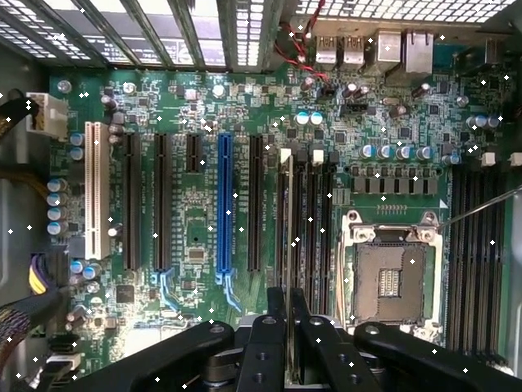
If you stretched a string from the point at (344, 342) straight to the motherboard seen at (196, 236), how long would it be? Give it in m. 0.144 metres
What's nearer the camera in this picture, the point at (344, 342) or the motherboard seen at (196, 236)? the point at (344, 342)
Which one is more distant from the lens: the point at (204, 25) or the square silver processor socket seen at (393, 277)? the square silver processor socket seen at (393, 277)
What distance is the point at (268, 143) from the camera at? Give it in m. 0.219 metres
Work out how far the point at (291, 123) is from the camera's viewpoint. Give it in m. 0.219 metres
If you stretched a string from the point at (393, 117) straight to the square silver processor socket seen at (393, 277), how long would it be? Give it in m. 0.111 metres
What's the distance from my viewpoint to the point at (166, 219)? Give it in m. 0.211 metres
